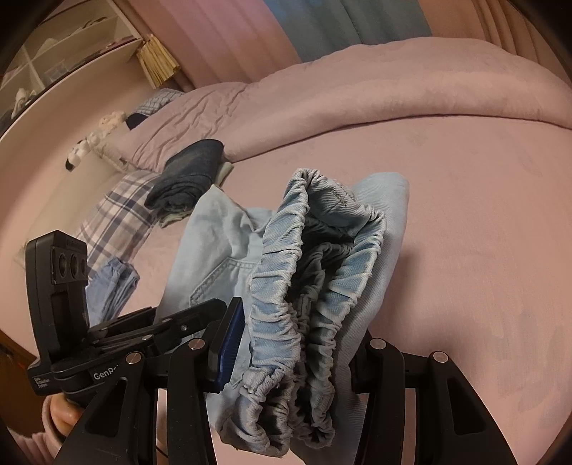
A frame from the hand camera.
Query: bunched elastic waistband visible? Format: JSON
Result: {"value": true}
